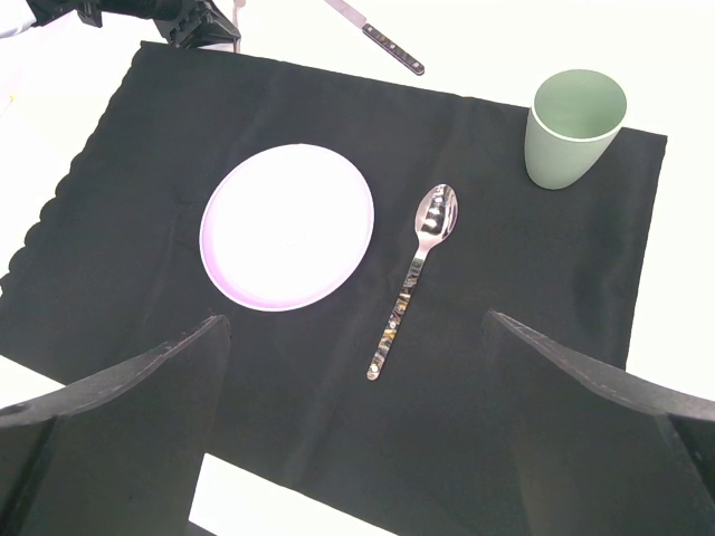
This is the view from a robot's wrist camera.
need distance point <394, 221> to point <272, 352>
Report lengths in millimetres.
~191 millimetres
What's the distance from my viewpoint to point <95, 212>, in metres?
~0.56 metres
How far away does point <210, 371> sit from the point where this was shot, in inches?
~5 inches
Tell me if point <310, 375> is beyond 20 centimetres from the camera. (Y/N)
Y
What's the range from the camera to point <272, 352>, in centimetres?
~45 centimetres
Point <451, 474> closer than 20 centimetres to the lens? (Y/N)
N
